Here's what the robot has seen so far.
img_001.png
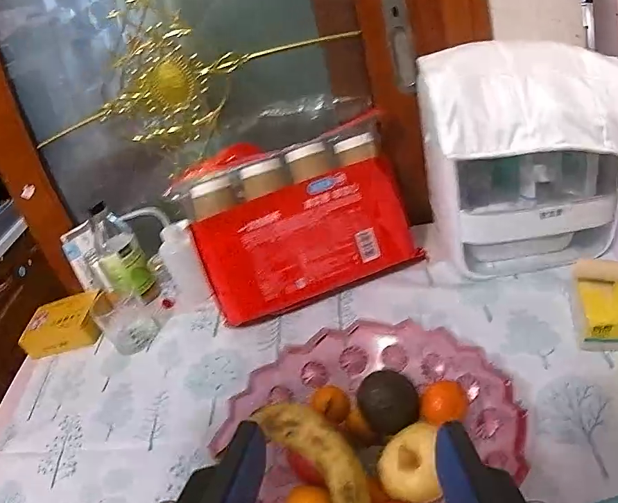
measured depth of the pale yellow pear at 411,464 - 30.3 centimetres
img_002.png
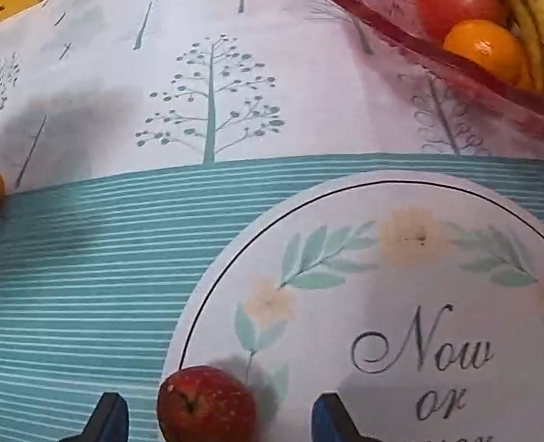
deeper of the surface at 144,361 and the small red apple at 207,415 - The surface at 144,361
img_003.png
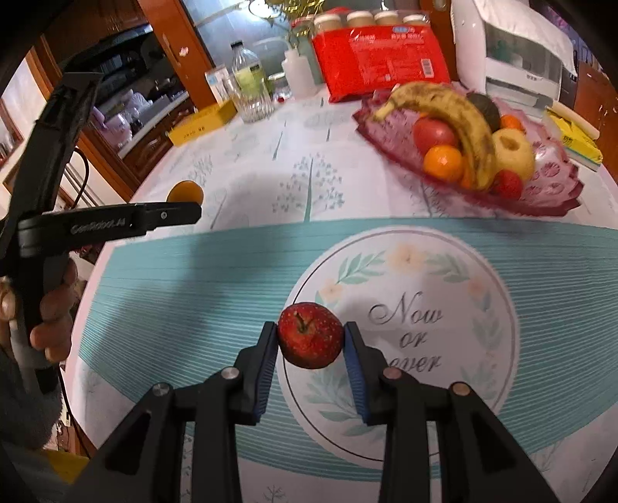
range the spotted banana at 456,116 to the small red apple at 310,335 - 22.5 centimetres
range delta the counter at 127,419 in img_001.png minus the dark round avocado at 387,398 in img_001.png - 15.9 centimetres
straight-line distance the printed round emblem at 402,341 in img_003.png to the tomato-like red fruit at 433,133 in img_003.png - 20.5 centimetres
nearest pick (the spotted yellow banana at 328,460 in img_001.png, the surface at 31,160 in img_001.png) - The spotted yellow banana at 328,460 in img_001.png
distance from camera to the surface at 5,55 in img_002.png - 34.9 centimetres
